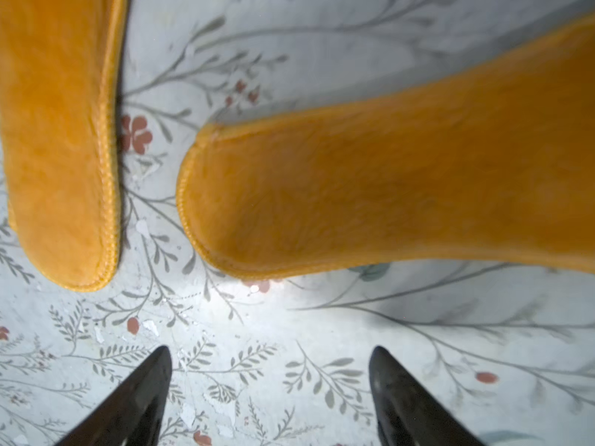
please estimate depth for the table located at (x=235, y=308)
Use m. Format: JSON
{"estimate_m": 0.119}
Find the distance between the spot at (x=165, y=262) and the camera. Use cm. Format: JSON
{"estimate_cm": 11.6}
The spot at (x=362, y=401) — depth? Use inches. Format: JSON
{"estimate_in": 5.0}
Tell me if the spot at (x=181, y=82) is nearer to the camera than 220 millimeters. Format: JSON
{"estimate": true}
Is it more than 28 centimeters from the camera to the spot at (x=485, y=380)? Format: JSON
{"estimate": false}
